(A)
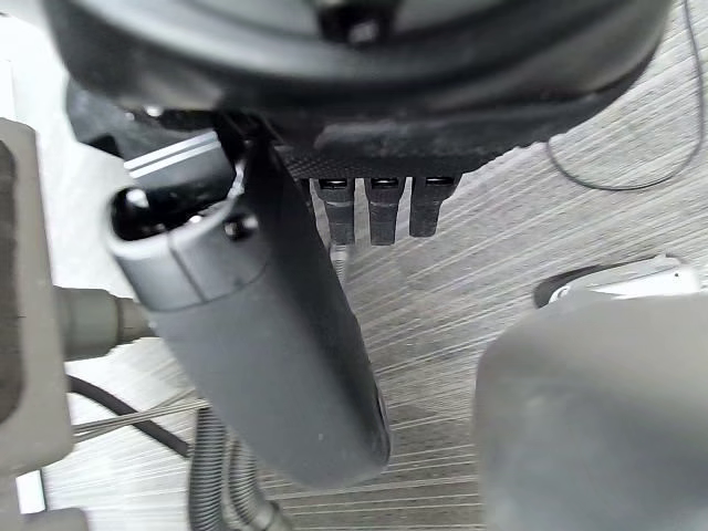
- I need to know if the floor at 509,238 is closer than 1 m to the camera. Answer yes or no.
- yes
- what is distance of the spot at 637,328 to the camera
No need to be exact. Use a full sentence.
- Looking through the camera, the spot at 637,328 is about 0.19 m away.
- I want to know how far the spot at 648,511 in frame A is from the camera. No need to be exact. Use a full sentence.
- The camera is separated from the spot at 648,511 in frame A by 0.13 m.
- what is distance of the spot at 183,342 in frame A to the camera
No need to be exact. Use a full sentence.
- By my estimate, the spot at 183,342 in frame A is 0.06 m from the camera.
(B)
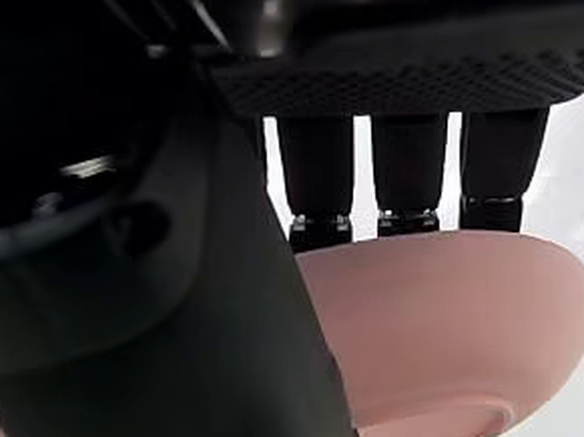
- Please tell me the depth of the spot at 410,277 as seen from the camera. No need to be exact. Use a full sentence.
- The camera is separated from the spot at 410,277 by 0.10 m.
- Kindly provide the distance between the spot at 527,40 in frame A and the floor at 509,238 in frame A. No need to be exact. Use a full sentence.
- Going straight from the spot at 527,40 in frame A to the floor at 509,238 in frame A covers 0.59 m.
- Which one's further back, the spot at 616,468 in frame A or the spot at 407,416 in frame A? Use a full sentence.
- Between the spot at 616,468 in frame A and the spot at 407,416 in frame A, the more distant from the lens is the spot at 407,416 in frame A.
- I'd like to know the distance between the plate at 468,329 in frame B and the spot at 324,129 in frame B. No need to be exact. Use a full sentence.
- The vector from the plate at 468,329 in frame B to the spot at 324,129 in frame B has a length of 0.05 m.
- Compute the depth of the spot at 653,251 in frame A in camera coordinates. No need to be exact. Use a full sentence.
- The spot at 653,251 in frame A sits 0.47 m from the camera.
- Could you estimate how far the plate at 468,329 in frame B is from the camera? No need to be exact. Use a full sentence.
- Looking through the camera, the plate at 468,329 in frame B is about 0.10 m away.
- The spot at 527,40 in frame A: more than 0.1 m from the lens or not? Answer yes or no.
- no
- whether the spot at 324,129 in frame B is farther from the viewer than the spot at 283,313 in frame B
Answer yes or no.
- yes
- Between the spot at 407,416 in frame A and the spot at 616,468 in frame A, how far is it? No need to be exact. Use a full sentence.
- The distance of the spot at 616,468 in frame A from the spot at 407,416 in frame A is about 0.59 m.
